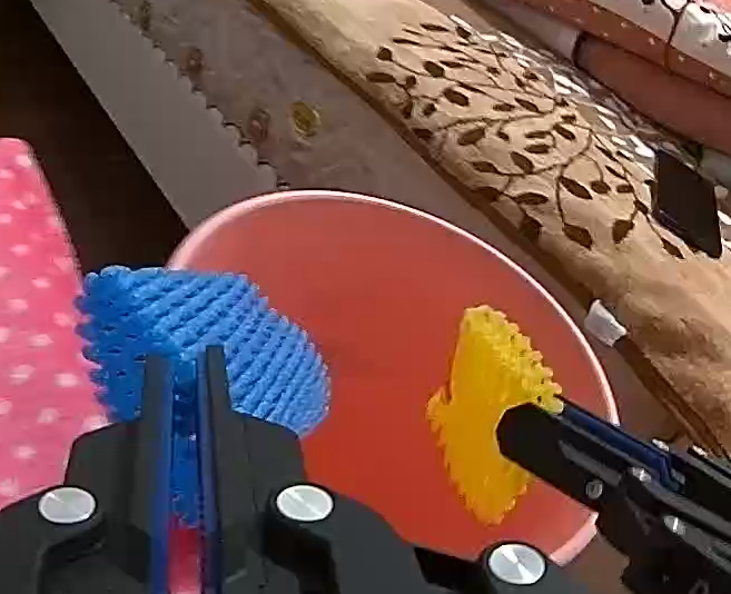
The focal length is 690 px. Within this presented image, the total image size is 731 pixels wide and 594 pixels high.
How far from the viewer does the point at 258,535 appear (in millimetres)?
81

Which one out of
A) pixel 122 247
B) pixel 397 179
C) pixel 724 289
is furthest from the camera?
pixel 122 247

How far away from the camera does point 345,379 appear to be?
17.26 inches

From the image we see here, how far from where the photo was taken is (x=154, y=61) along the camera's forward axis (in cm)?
89.9

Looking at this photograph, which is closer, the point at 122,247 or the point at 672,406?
the point at 672,406

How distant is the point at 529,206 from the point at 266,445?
458mm

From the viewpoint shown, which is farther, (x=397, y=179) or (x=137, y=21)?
(x=137, y=21)

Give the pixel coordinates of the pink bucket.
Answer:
[536, 291]

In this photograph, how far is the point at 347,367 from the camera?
1.422ft

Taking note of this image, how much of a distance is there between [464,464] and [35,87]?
49.45 inches

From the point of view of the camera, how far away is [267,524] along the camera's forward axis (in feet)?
0.265

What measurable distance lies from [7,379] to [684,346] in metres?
0.430

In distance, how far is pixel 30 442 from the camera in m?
0.226

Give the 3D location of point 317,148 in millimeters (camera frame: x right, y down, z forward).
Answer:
(-48, -152, 695)

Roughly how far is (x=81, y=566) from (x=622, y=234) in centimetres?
49.5

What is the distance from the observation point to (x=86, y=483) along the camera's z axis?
83mm

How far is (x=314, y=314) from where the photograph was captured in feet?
1.325

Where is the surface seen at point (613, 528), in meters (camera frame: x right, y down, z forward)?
(0.069, 0.062, 0.169)
